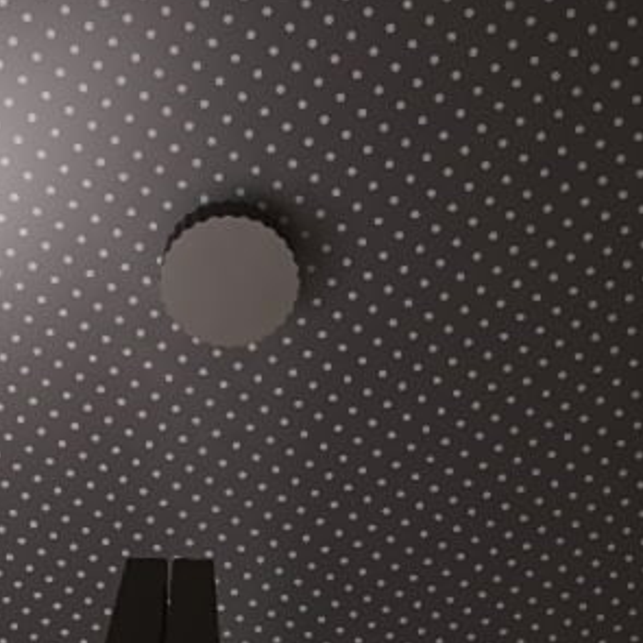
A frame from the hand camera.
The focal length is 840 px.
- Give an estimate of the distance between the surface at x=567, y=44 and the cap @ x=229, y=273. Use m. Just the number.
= 0.157
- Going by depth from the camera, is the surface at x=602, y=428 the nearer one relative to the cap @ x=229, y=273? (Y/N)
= N.
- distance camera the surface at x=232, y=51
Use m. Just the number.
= 0.313
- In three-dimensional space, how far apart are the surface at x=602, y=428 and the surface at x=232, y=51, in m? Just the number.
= 0.230
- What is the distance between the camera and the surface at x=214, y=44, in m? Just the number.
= 0.311
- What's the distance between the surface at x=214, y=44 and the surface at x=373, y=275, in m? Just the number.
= 0.115
